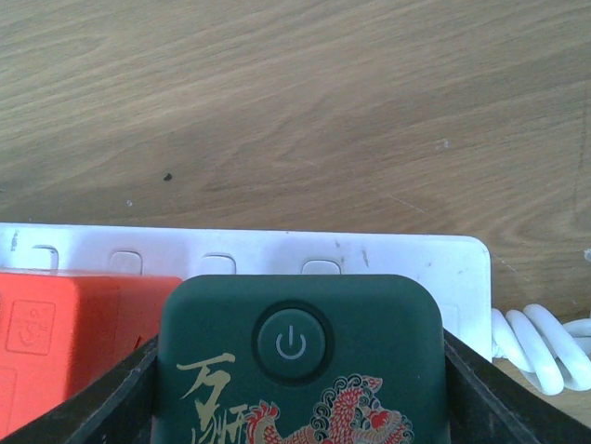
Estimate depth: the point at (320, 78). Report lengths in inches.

7.1

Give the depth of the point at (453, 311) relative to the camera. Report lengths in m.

0.125

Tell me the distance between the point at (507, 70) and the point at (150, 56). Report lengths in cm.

18.4

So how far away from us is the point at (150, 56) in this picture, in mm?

202

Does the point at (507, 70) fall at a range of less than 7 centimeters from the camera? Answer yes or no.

no

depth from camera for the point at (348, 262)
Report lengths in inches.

5.3

